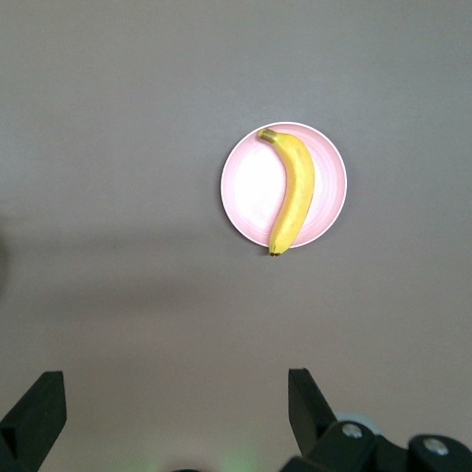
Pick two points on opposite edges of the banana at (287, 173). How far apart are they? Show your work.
Physical size: about 16.3 cm
Opposite edges: (284, 133), (294, 240)
Size in pixels = sqrt((294 - 284)^2 + (240 - 133)^2) = 107 px
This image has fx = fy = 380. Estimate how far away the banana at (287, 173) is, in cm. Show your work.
Depth = focal length * physical size / size in pixels = 380 * 16.3 / 107 = 57.9 cm
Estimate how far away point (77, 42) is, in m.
0.59
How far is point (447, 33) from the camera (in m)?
0.58
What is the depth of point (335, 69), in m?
0.59
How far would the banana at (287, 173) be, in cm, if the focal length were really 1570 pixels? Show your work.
Depth = focal length * physical size / size in pixels = 1570 * 16.3 / 107 = 239.2 cm
